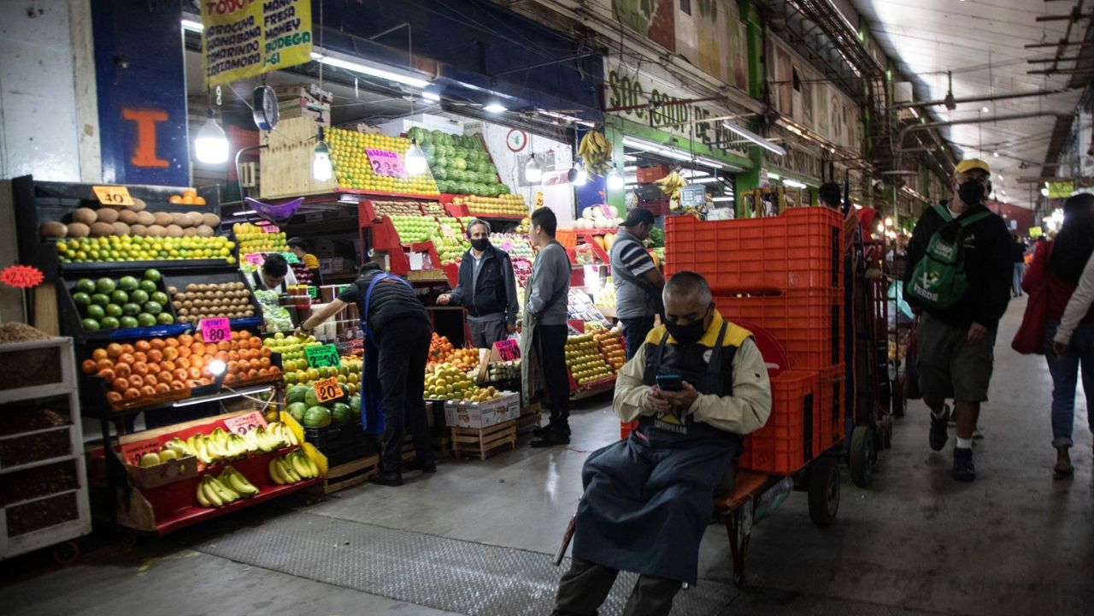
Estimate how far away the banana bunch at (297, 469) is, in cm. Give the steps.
Edges: (269, 474), (315, 463)
Physical span ≈ 34.8 cm
Span in the image = √((315 - 269)² + (474 - 463)²) = 47 px
Focal length ≈ 730 px
Depth = focal length · physical span / span in the image = 730 · 34.8 / 47 = 540.5 cm
